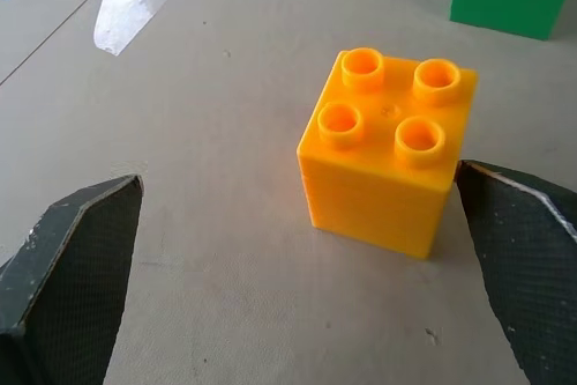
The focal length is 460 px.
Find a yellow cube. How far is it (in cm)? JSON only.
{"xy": [380, 143], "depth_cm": 9.3}
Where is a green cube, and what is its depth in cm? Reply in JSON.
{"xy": [487, 4], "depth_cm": 14.3}
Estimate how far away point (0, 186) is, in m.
0.153
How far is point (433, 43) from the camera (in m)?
0.150
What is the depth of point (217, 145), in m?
0.146
